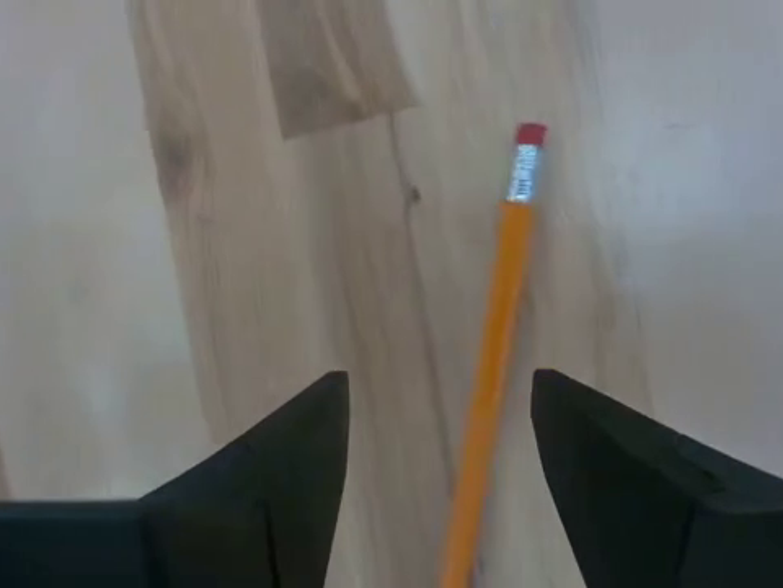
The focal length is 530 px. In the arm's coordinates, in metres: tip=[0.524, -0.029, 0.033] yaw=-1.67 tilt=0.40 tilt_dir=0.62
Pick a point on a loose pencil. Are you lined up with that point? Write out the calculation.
Loose pencil: pixel (495, 334)
Spot straight below the gripper: (466, 356)
Offset right in the image ~ 0.007 m
Offset up in the image ~ 0.007 m
Image right, in the arm's axes = (cos(yaw), sin(yaw)) = (cos(-1.67), sin(-1.67)) = (-0.099, -0.995)
Image up, in the arm's axes = (-sin(yaw), cos(yaw)) = (0.995, -0.099)
Move = offset right * image right + offset up * image up = 0.007 * (-0.099, -0.995) + 0.007 * (0.995, -0.099) = (0.006, -0.008) m
New position = tip + move = (0.524, -0.029) + (0.006, -0.008) = (0.530, -0.037) m
Distance to move = sqrt(0.006**2 + (-0.008)**2) = 0.010 m
Lined up (within 0.02 m)? 0.010 < 0.02, so yes
